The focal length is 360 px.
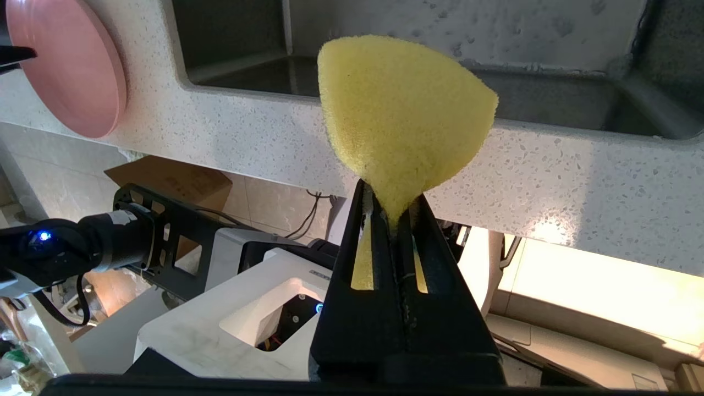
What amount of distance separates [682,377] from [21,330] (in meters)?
2.158

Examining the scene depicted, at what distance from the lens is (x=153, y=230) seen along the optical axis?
557 mm

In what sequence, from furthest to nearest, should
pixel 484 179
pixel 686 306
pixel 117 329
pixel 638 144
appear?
pixel 117 329 → pixel 686 306 → pixel 484 179 → pixel 638 144

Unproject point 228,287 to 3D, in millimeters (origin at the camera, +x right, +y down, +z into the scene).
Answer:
(-133, 95, 377)

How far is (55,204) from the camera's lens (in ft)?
7.898

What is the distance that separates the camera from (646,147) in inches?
10.15

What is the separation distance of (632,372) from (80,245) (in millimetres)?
1538

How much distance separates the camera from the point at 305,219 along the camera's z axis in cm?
156.5

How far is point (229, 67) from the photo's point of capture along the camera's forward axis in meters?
0.488

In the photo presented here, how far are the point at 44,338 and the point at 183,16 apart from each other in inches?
48.60

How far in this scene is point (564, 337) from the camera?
1247 mm

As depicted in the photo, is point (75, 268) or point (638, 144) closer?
point (638, 144)

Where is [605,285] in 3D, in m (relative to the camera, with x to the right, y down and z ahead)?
(0.823, 0.285, 1.155)

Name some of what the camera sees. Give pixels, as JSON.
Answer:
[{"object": "sponge", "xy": [402, 109]}]

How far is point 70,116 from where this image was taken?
1.663 ft

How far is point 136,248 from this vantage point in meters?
0.540

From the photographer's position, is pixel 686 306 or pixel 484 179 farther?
pixel 686 306

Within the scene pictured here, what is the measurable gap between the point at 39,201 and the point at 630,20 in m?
3.275
